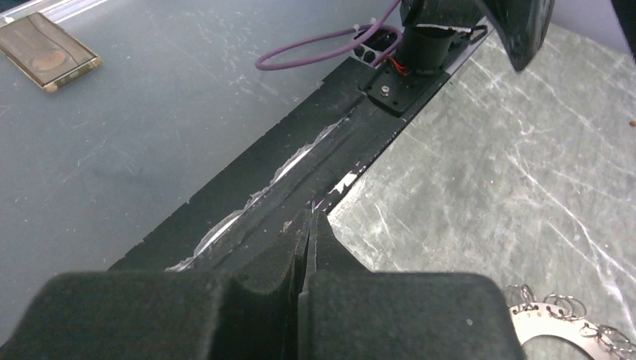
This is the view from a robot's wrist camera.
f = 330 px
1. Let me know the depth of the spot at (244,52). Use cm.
45.9
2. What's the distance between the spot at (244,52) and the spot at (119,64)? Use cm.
16.9
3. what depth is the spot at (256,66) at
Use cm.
44.6
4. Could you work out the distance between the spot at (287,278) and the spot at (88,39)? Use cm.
56.1
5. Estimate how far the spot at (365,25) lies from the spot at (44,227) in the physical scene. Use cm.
47.4
